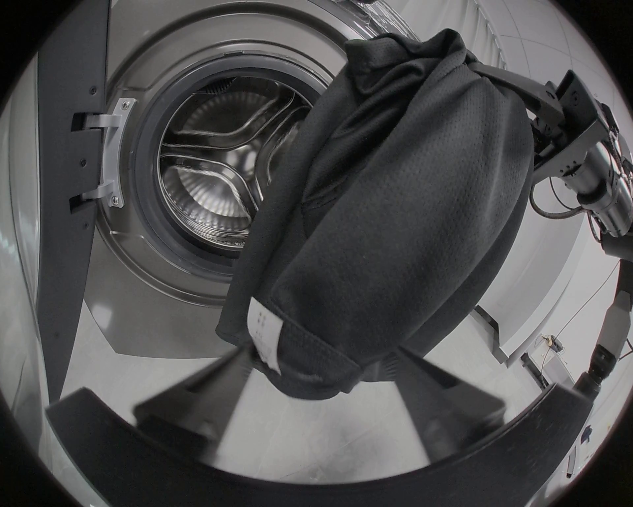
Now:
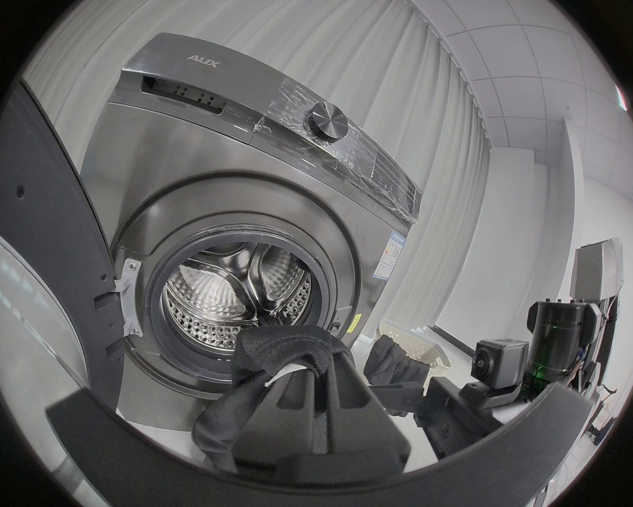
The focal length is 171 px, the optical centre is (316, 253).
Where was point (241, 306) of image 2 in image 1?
[246, 216]
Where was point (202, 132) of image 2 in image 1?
out of view
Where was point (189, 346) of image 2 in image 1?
[182, 236]
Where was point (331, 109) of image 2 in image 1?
out of view
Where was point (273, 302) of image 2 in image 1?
hidden
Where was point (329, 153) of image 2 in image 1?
[360, 9]
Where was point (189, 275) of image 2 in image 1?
[188, 180]
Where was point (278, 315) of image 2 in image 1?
hidden
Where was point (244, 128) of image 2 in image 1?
out of view
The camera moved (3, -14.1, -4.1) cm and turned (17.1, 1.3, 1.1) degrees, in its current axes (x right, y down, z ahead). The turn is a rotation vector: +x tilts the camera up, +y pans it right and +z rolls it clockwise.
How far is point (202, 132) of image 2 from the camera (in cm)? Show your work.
Match in image 1: out of view, so can't triangulate
Estimated depth ≈ 14.8 cm
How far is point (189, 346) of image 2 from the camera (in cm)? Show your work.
Match in image 1: (182, 236)
Lens distortion: too large to triangulate
Estimated depth ≈ 27.3 cm
